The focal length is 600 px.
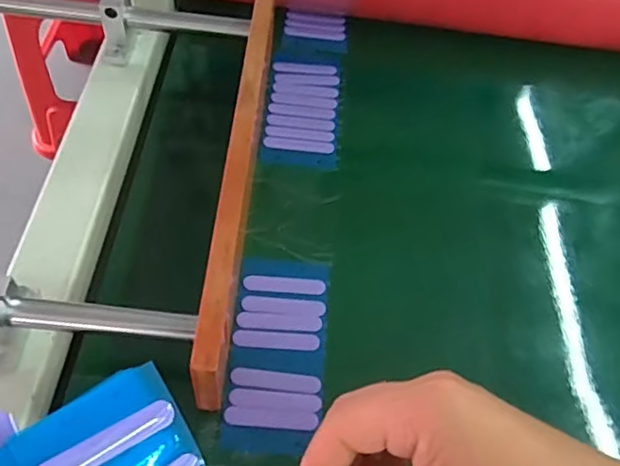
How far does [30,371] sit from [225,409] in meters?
0.107

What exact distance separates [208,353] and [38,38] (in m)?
1.073

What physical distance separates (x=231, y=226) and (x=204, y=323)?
5.9 centimetres

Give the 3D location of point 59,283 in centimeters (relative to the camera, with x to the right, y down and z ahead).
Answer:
(-14.8, 3.0, 35.3)

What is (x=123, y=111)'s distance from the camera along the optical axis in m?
0.429

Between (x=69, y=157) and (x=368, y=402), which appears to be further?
(x=69, y=157)

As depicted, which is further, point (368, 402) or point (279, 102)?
point (279, 102)

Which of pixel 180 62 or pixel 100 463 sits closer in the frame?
pixel 100 463

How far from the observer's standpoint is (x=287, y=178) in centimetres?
42.2

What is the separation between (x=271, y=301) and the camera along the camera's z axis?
1.219 feet

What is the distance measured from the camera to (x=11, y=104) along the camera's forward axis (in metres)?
1.456

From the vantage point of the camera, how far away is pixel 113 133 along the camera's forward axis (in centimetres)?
41.8

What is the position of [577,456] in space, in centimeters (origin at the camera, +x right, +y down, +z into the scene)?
(9.8, 8.2, 21.8)

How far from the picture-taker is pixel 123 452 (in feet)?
0.704

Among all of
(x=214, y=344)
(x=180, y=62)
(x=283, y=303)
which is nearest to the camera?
(x=214, y=344)

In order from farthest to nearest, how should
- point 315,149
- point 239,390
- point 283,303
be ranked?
1. point 315,149
2. point 283,303
3. point 239,390

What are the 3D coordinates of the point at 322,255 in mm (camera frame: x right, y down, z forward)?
(8, 14, 391)

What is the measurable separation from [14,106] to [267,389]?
137.2 cm

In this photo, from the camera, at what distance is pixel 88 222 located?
38.0 cm

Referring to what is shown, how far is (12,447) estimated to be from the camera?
0.196 meters

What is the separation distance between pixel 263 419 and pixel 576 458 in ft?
0.554

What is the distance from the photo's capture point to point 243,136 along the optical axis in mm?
356

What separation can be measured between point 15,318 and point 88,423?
121 mm
